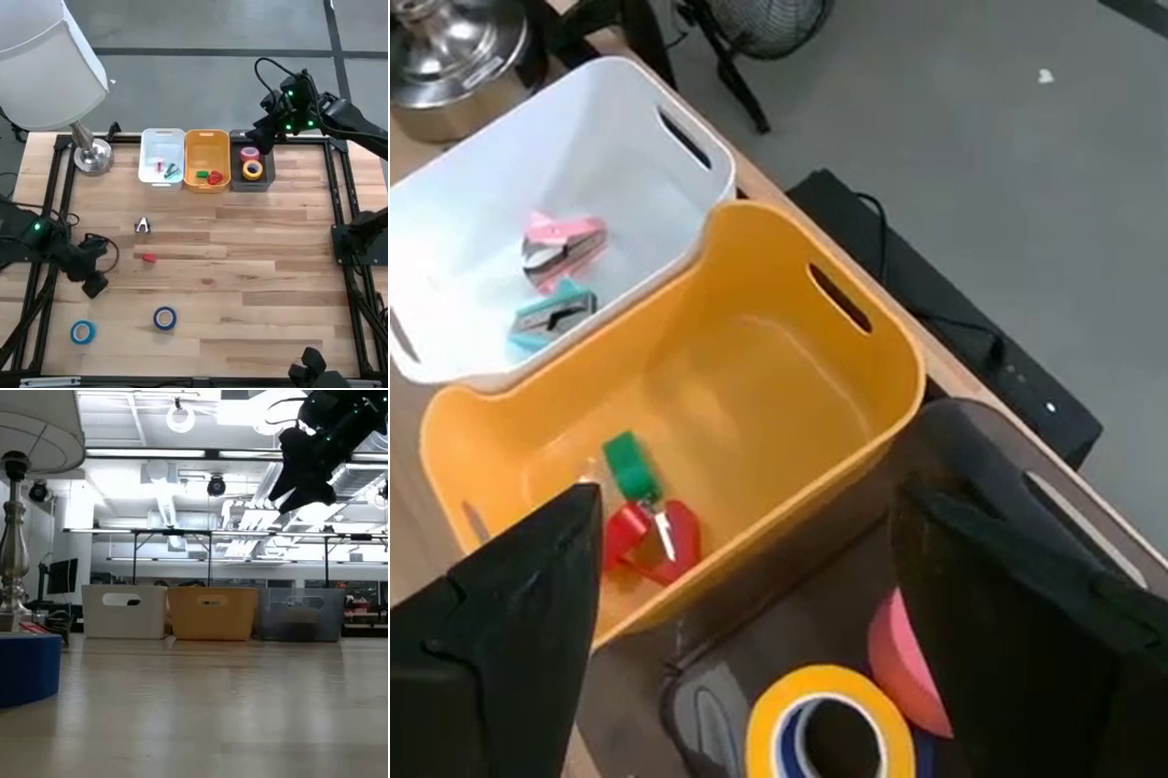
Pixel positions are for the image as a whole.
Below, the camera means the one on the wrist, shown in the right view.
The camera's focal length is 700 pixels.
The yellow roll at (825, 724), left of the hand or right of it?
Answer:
That's right.
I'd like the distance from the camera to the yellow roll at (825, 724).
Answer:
10.8 in from the camera.
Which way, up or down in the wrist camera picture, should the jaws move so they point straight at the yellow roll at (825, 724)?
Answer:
Go down to aim at the yellow roll at (825, 724).
